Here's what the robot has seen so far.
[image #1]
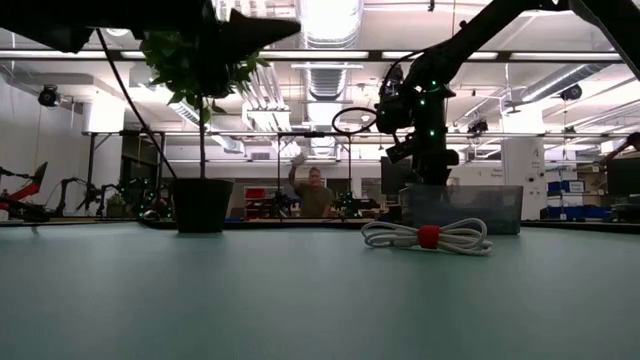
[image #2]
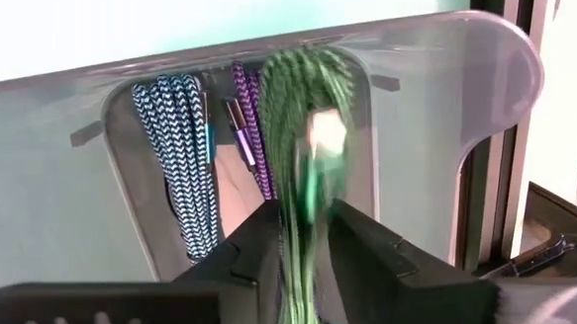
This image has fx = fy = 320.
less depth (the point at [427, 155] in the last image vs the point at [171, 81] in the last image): The point at [171, 81] in the last image
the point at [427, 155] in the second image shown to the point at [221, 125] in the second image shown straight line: 0.106 m
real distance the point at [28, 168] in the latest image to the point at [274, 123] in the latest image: 0.116 m
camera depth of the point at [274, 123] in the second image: 0.106 m
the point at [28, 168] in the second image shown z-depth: 0.138 m
